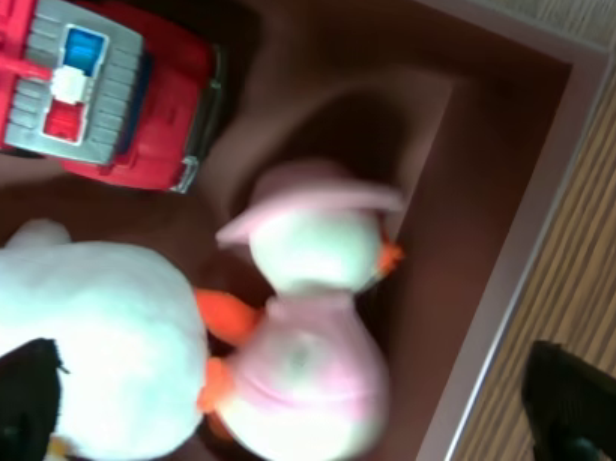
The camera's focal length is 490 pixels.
**Horizontal and vertical move so the jaws point at the red toy truck, in metres? Number only. Count left and down as positive.**
0.067, -0.045

**Distance of the red toy truck from the lens, in metres? Number only.**
0.123

